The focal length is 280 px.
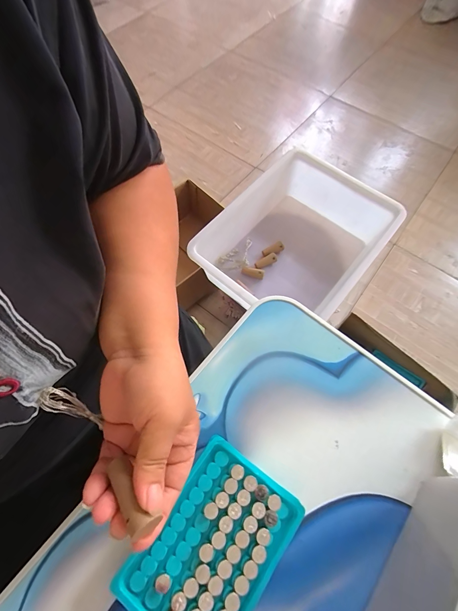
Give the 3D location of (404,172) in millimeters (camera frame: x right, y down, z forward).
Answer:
(754, -570, 1214)

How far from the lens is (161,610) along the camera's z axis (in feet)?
0.694

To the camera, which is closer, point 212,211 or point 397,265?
point 212,211

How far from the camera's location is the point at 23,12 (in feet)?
0.405

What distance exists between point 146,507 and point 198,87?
1.700m

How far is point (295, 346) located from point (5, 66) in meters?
0.292

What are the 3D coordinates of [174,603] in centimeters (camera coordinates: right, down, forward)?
(-4.0, 22.0, 20.8)

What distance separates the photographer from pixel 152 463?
18.7 cm

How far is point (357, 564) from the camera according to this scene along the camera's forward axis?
237 millimetres

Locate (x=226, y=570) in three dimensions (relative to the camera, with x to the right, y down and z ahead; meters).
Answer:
(-0.002, 0.203, 0.216)

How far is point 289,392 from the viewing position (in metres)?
0.283

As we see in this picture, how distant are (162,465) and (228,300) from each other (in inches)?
20.46

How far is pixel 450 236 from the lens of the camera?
1059 mm

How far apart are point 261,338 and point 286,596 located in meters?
0.214

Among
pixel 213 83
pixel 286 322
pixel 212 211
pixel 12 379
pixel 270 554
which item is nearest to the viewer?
pixel 12 379

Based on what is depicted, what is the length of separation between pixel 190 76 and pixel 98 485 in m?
1.834

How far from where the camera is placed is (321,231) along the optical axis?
678 millimetres

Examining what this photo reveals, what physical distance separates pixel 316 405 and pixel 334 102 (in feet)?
5.036

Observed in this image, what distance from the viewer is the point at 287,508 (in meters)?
0.236

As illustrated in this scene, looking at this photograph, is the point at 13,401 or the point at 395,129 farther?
the point at 395,129

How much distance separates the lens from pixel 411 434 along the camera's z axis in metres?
0.275

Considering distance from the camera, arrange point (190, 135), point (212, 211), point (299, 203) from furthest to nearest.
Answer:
point (190, 135) → point (212, 211) → point (299, 203)

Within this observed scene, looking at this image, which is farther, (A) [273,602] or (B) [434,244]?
(B) [434,244]
